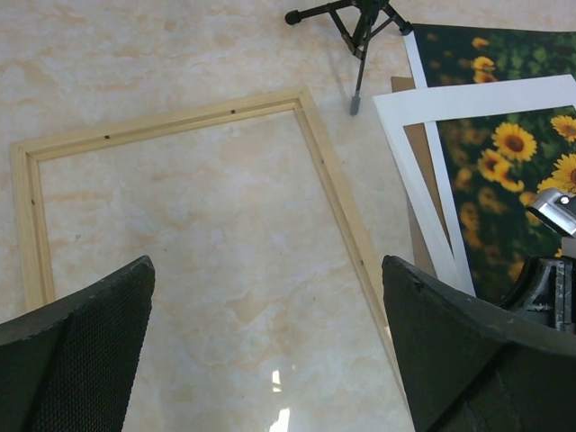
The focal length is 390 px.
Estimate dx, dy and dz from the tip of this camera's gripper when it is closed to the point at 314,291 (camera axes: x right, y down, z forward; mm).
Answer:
(34, 57, 249)

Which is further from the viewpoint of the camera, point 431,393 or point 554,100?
point 554,100

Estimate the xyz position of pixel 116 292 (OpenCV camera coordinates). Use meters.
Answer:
(-0.049, 0.022, 0.108)

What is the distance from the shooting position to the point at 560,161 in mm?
502

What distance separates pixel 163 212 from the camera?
0.40 meters

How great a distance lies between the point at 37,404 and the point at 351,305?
351 mm

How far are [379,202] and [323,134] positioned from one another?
0.341 feet

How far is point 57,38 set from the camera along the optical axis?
0.47 meters

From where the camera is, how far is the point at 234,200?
1.380 feet

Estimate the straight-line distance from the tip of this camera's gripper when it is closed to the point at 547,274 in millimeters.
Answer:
258

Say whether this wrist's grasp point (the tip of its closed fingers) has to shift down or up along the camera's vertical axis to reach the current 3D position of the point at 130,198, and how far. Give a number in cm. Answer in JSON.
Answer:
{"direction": "up", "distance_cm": 3.8}

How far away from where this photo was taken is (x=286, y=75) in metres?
0.49

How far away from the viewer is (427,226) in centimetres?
44.0

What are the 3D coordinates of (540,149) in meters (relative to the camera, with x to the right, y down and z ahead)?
(0.318, -0.084, 0.504)

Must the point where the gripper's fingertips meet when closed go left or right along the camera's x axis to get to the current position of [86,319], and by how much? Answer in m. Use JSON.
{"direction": "left", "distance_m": 0.040}

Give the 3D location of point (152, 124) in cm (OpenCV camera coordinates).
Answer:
(-15.6, -10.5, 43.7)

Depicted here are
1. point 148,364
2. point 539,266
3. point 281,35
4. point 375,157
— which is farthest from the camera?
point 281,35

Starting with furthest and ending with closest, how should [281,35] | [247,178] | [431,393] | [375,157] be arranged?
1. [281,35]
2. [375,157]
3. [247,178]
4. [431,393]

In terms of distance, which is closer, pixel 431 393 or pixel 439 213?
pixel 431 393

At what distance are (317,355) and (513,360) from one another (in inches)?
12.74

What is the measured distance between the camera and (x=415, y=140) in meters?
0.48

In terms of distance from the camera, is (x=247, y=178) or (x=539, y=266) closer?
(x=539, y=266)

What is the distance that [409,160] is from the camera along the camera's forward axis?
468 millimetres

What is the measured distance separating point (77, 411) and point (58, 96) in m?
0.45

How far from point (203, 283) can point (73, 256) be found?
132 mm

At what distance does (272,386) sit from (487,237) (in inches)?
11.29

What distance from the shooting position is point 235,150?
1.451 feet
